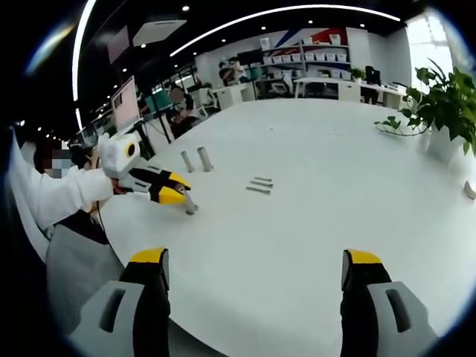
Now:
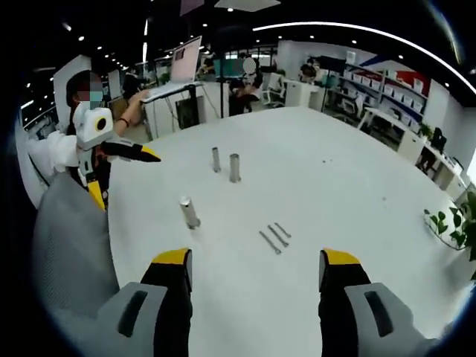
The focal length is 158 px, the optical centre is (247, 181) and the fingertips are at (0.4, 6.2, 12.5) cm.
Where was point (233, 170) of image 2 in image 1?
[205, 161]
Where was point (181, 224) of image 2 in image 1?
[180, 215]
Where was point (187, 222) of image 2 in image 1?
[187, 211]
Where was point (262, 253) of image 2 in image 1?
[256, 199]
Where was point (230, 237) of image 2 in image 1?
[226, 202]
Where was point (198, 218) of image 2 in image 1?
[195, 204]
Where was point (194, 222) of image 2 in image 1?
[192, 208]
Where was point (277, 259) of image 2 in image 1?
[269, 197]
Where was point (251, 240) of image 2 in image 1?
[241, 196]
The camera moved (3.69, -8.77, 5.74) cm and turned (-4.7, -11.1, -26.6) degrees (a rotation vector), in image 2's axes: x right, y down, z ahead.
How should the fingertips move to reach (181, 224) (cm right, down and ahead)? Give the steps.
Match in image 1: (180, 215)
Lens distortion: too large to triangulate
Depth by eye ≈ 26.5 cm
Right of the camera ≈ -12.3 cm
Down from the camera ≈ 8.0 cm
Offset = (right, down, depth) - fingertips = (-12.3, 8.0, 26.5) - (0.4, 6.2, 12.5) = (-12.7, 1.8, 14.0) cm
If I closed now, would that point be between the fingertips? no
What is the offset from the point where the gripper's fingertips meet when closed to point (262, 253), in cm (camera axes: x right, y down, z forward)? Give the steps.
Match in image 1: (256, 199)
Lens distortion: too large to triangulate
Depth by eye ≈ 23.2 cm
Right of the camera ≈ 2.4 cm
Down from the camera ≈ 11.5 cm
Offset = (right, down, depth) - fingertips = (2.4, 11.5, 23.2) - (0.4, 6.2, 12.5) = (2.0, 5.3, 10.7) cm
If I closed now, would that point be between the fingertips? no
